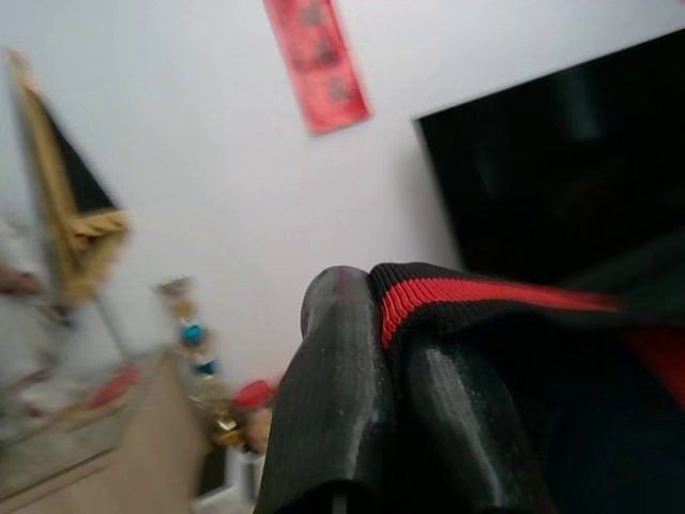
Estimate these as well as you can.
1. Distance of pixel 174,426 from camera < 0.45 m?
nope
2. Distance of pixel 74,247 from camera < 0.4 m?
nope
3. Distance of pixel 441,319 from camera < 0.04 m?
nope
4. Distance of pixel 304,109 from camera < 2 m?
yep
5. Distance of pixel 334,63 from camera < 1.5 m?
yep
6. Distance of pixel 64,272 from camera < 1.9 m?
yep
